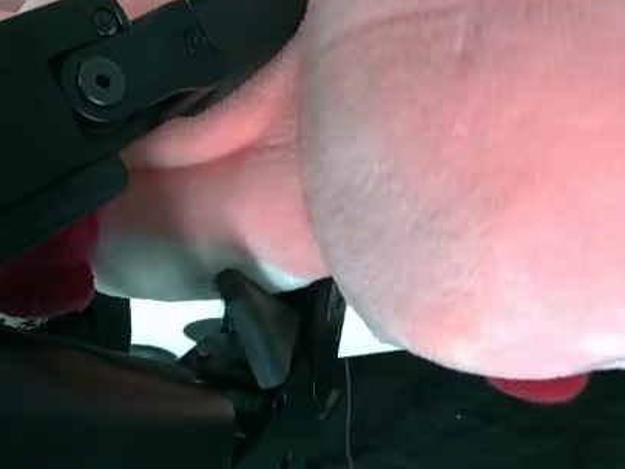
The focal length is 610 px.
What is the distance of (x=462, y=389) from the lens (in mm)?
740

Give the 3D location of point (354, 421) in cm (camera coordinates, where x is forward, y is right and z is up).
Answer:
(79.6, 5.3, -24.3)

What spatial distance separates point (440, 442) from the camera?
0.735 metres

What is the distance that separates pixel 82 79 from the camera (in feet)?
0.249

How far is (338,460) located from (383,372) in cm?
12.9

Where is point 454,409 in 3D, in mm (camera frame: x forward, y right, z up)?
(738, 166, -207)

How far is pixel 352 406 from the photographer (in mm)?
801

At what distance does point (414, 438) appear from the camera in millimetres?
753

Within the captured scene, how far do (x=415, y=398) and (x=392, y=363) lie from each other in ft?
0.175

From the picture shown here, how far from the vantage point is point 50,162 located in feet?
0.249

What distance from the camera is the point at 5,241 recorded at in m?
0.075

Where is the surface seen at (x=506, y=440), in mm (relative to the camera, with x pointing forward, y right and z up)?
(699, 215, -230)

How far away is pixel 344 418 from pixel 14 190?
773mm

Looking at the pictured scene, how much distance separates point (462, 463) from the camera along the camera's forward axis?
71.6cm

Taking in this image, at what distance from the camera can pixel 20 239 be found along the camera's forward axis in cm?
7.6
